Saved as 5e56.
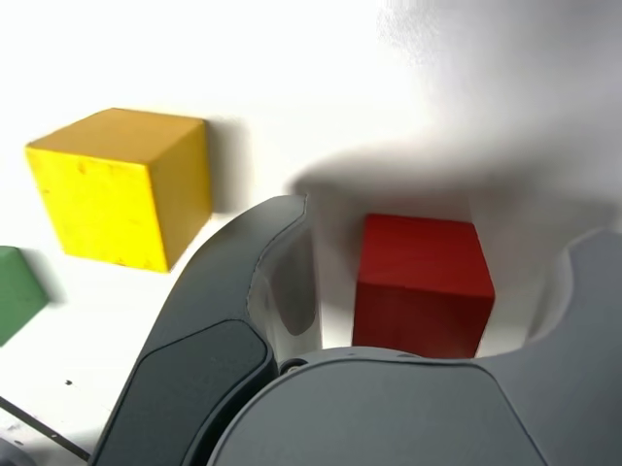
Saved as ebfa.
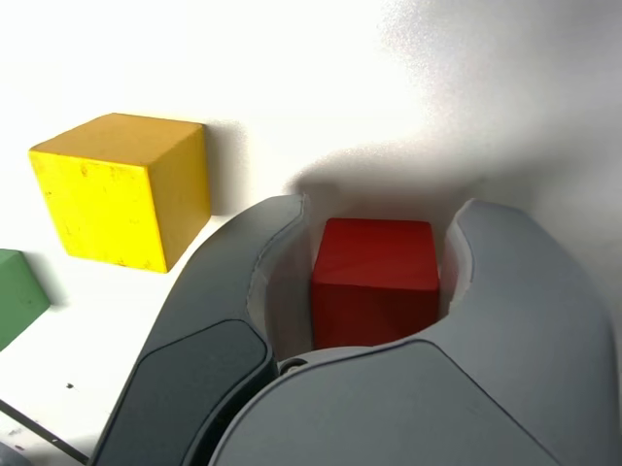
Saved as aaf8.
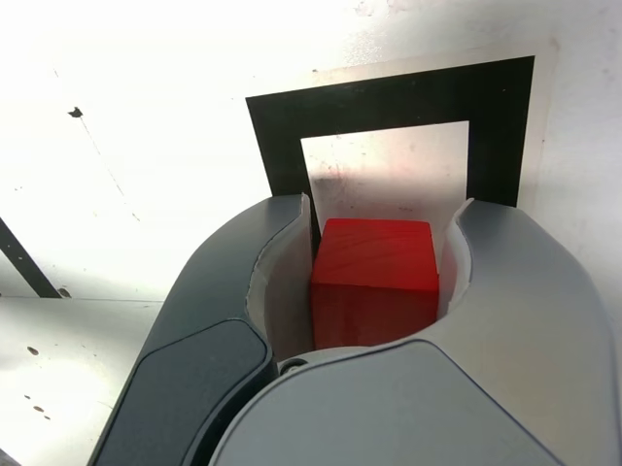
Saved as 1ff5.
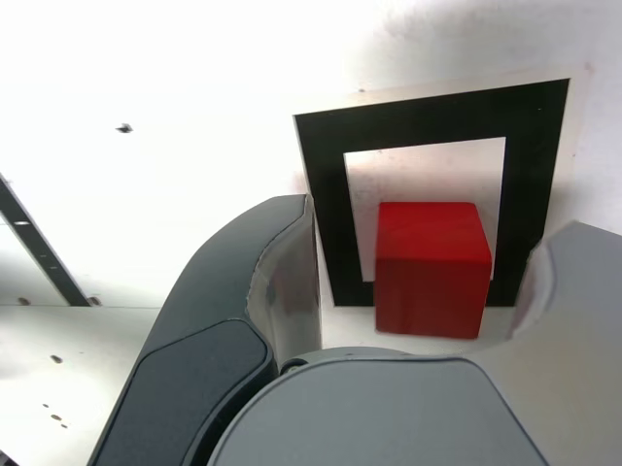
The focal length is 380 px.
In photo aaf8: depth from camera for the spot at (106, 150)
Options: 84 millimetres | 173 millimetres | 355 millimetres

173 millimetres

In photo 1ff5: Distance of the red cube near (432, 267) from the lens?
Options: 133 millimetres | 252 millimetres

133 millimetres

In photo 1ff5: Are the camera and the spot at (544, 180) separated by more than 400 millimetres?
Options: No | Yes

No

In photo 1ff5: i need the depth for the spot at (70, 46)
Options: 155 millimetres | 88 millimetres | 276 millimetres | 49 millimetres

155 millimetres

